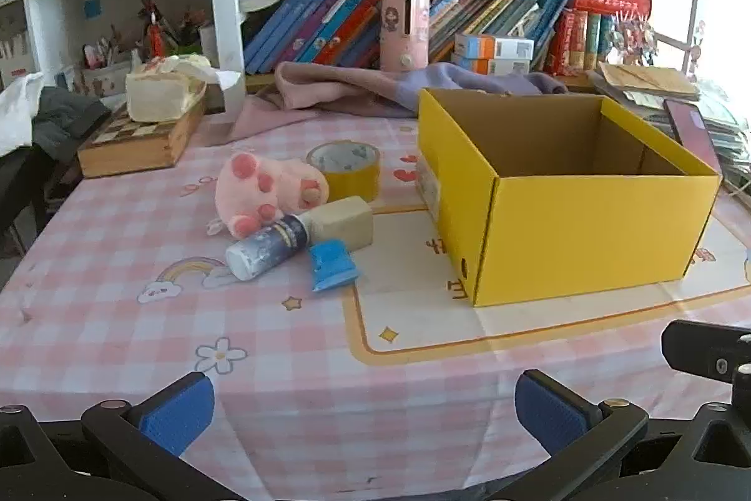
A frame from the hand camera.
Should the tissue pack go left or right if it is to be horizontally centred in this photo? right
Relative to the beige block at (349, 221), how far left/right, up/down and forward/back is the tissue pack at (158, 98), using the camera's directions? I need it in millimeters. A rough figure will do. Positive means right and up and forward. -271, 191, 161
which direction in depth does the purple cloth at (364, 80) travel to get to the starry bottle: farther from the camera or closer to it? closer
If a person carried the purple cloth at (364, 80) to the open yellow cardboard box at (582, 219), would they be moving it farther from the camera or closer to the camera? closer
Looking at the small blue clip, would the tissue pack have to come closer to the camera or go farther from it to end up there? closer
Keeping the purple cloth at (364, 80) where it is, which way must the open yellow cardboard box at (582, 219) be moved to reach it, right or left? left
